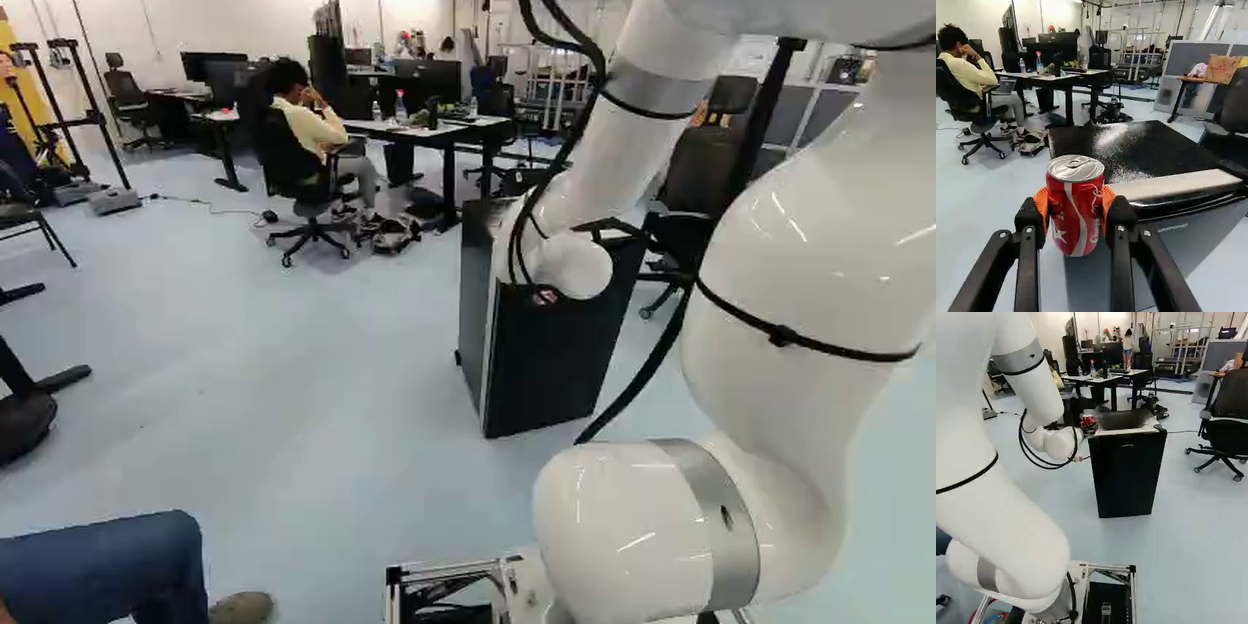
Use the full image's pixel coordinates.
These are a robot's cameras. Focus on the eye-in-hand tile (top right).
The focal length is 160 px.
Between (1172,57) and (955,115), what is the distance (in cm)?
344.5

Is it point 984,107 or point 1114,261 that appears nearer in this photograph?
point 1114,261

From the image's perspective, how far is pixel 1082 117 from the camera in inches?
120.52

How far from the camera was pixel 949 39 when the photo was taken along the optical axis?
115.3 centimetres

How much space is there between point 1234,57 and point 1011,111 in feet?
9.627

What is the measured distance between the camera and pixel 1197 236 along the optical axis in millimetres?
413

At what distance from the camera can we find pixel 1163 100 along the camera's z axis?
3489 mm

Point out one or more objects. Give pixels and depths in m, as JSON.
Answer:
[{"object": "desk", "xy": [1050, 80], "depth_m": 1.737}, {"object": "soda can", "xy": [1073, 218], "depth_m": 0.155}]

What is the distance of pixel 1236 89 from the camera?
1.247 meters

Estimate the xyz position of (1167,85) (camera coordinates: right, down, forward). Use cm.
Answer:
(144.2, -136.0, 333.6)

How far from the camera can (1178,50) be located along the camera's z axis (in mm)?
2947

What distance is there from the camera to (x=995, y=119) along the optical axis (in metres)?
1.662

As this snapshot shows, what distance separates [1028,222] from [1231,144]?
163.3cm

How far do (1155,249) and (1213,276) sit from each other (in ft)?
4.056

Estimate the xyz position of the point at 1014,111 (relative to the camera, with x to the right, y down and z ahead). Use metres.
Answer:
(-0.971, -0.556, 1.959)

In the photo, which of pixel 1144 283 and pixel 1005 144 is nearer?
pixel 1144 283

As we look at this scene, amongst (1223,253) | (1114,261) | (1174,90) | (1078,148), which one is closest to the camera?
(1114,261)

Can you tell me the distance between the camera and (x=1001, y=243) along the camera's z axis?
0.104m
